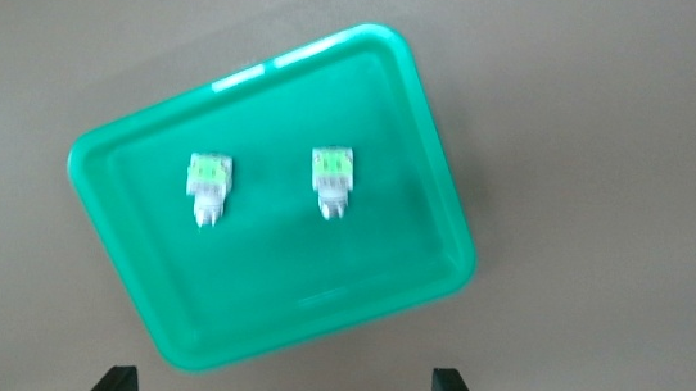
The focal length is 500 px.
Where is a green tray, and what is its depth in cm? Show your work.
Pixel: (270, 278)
Opposite edges: (110, 257), (440, 147)
Span in the image = sqrt((440 - 110)^2 + (257 - 147)^2) = 348 px
Real span ≈ 33.1 cm
Depth = focal length * real span / span in the image = 500 * 33.1 / 348 = 47.6 cm
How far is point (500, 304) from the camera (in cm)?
50.7
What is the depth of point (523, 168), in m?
0.47
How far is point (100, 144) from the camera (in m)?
0.46
